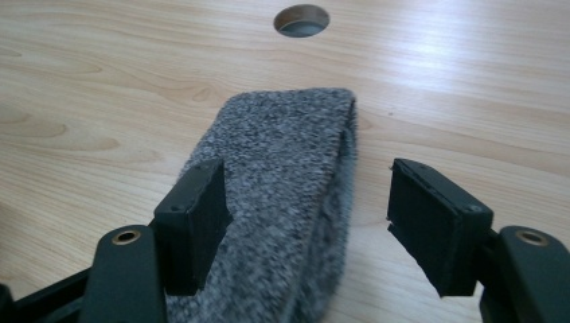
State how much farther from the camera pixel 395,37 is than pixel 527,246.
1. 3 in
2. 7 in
2.

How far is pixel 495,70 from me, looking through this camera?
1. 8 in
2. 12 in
1.

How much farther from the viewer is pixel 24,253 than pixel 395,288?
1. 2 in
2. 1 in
2.

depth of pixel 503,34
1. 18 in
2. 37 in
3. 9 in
3.

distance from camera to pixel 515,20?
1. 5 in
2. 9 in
2.

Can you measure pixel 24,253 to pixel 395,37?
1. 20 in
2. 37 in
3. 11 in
3.

